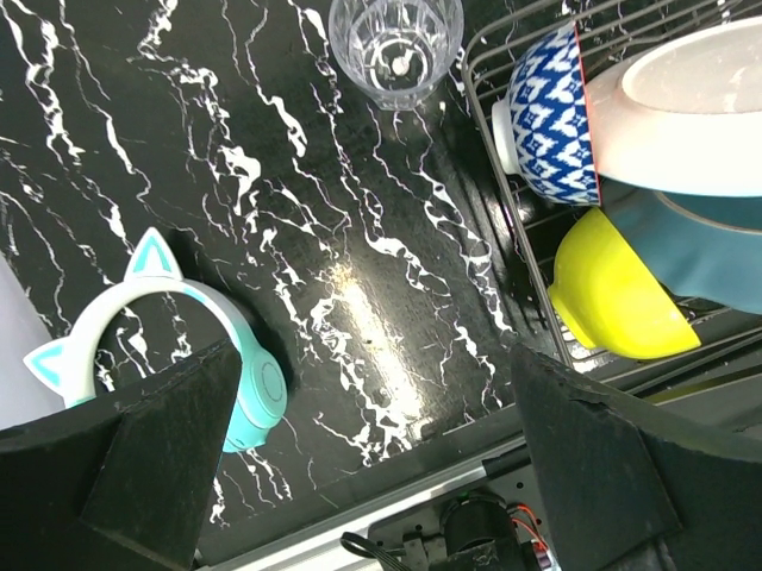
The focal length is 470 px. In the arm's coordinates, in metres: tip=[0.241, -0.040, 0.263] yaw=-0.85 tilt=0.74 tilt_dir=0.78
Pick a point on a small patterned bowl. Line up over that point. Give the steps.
Small patterned bowl: at (541, 130)
Where the gripper would land: (396, 274)
Error right in the image ≈ 0.084 m
Error up in the image ≈ 0.095 m
Image right, in the arm's axes = (cos(yaw), sin(yaw)) = (cos(-0.85), sin(-0.85)) = (0.660, -0.751)
Image up, in the arm's axes = (-sin(yaw), cos(yaw)) = (0.751, 0.660)
Move = error right * image right + error up * image up = 0.084 * (0.660, -0.751) + 0.095 * (0.751, 0.660) = (0.127, 0.000) m
New position = tip + move = (0.241, -0.040) + (0.127, 0.000) = (0.368, -0.040) m
Length of the move = sqrt(0.127^2 + 0.000^2) = 0.127 m
Lined up already (within 0.02 m)? 0.127 >= 0.02, so no
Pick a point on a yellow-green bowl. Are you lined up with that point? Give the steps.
Yellow-green bowl: at (607, 296)
Where the gripper would land: (396, 274)
Error right in the image ≈ 0.130 m
Error up in the image ≈ 0.000 m
Image right, in the arm's axes = (cos(yaw), sin(yaw)) = (cos(-0.85), sin(-0.85)) = (0.660, -0.751)
Image up, in the arm's axes = (-sin(yaw), cos(yaw)) = (0.751, 0.660)
Move = error right * image right + error up * image up = 0.130 * (0.660, -0.751) + 0.000 * (0.751, 0.660) = (0.086, -0.098) m
New position = tip + move = (0.241, -0.040) + (0.086, -0.098) = (0.327, -0.138) m
Length of the move = sqrt(0.086^2 + (-0.098)^2) = 0.130 m
Lined up (within 0.02 m)? 0.130 >= 0.02, so no
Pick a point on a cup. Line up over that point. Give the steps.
Cup: at (395, 46)
Where the gripper would land: (396, 274)
Error right in the image ≈ -0.004 m
Error up in the image ≈ 0.185 m
Image right, in the arm's axes = (cos(yaw), sin(yaw)) = (cos(-0.85), sin(-0.85)) = (0.660, -0.751)
Image up, in the arm's axes = (-sin(yaw), cos(yaw)) = (0.751, 0.660)
Move = error right * image right + error up * image up = -0.004 * (0.660, -0.751) + 0.185 * (0.751, 0.660) = (0.136, 0.125) m
New position = tip + move = (0.241, -0.040) + (0.136, 0.125) = (0.377, 0.085) m
Length of the move = sqrt(0.136^2 + 0.125^2) = 0.185 m
Lined up already (within 0.02 m)? 0.185 >= 0.02, so no
